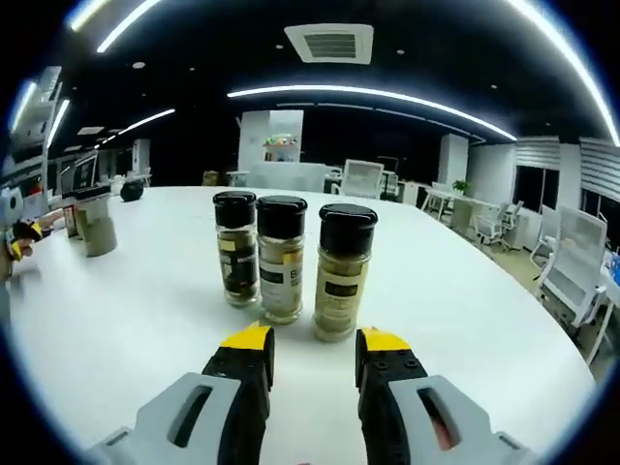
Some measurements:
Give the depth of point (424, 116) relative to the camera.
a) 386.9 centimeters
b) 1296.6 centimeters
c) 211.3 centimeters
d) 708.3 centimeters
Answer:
a
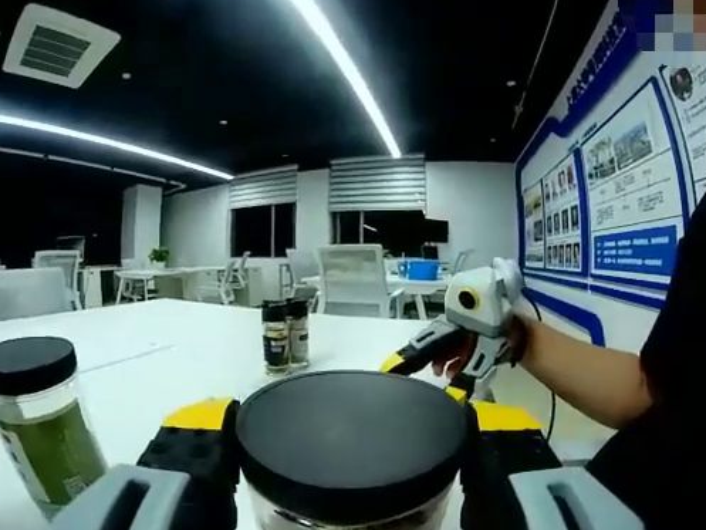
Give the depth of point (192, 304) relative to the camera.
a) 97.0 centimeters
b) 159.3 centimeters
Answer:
a
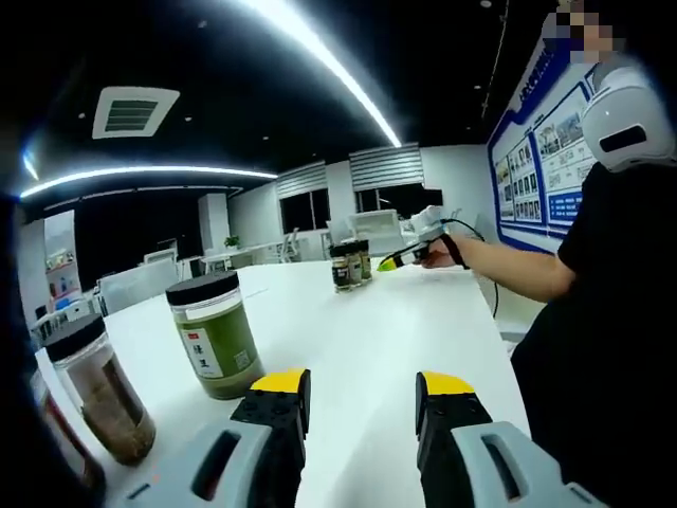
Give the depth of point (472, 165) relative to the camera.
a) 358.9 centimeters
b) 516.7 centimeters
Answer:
a
